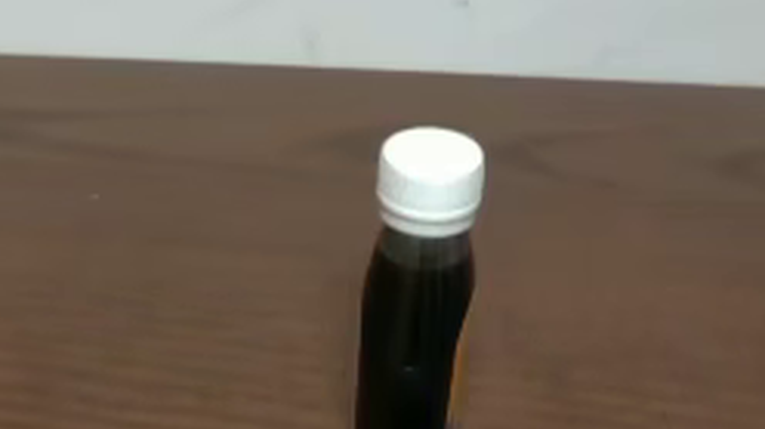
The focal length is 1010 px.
How far away does the white cap sit from the point where this was shot?
Answer:
281mm
Do you know how wide the white cap is?
Answer:
29mm
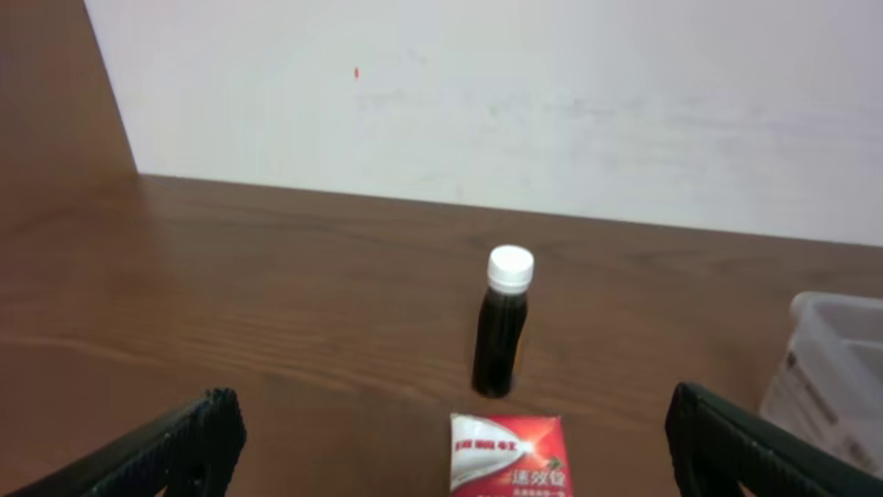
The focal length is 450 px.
How far away does the container at (822, 401) sit from the point where this was shot?
Answer:
264mm
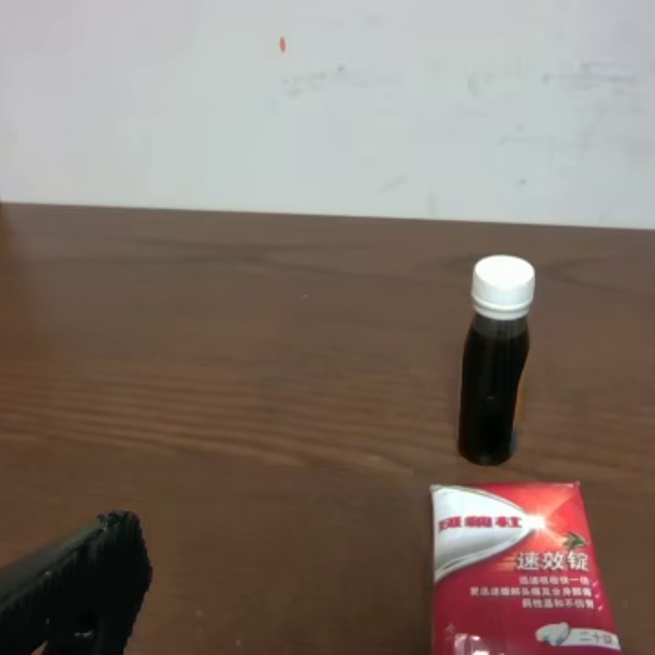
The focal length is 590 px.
How far away does the white cap sit from the point where this was shot?
Answer:
281mm
